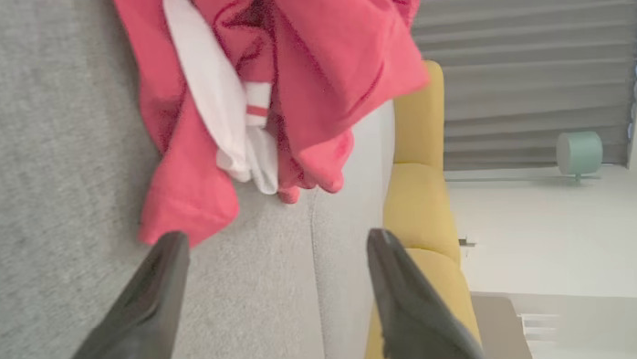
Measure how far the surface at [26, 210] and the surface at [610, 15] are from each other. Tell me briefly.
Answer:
Just about 4.003 metres.
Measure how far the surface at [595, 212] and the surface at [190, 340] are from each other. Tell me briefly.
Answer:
Just about 3.122 metres.
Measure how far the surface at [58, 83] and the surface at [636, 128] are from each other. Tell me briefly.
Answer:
Just about 4.136 metres.
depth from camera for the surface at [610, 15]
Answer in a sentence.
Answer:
The camera is 3.317 metres from the surface at [610, 15].
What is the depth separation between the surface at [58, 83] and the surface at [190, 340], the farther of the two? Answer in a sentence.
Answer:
Depth difference is 0.058 metres.
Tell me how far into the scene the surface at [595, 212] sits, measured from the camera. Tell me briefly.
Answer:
Roughly 2.792 metres from the viewpoint.
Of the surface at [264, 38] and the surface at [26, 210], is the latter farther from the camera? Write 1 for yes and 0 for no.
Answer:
0
